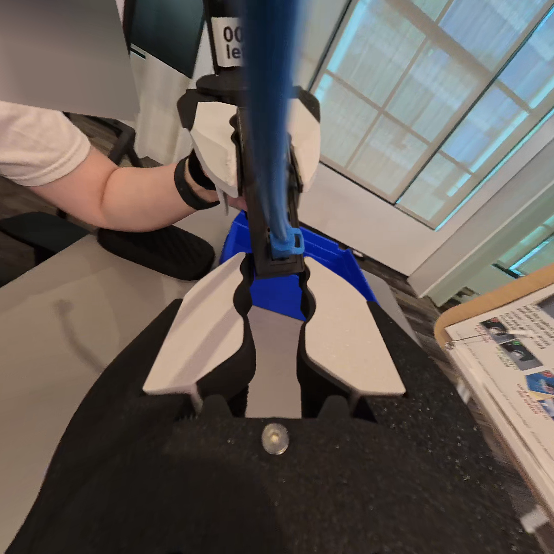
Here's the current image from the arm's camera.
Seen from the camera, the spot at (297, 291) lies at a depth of 401mm.
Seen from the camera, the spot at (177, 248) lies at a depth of 418mm.
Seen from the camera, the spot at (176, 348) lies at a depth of 72mm.
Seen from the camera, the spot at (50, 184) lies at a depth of 319mm.
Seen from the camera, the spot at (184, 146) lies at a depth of 2404mm.
